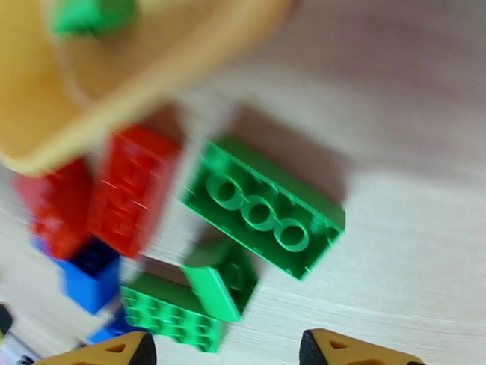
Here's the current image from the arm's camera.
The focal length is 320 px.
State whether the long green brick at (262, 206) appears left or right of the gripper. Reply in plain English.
To grasp the long green brick at (262, 206), the jaws have to slide right.
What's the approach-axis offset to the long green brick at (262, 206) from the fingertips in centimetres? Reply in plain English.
Projected onto the approach axis, the distance from the fingertips to the long green brick at (262, 206) comes to 5.5 cm.
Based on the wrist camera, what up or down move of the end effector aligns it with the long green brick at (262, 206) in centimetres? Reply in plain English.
In end-effector coordinates, the vertical delta from the gripper's pointing axis to the long green brick at (262, 206) is 1.9 cm up.
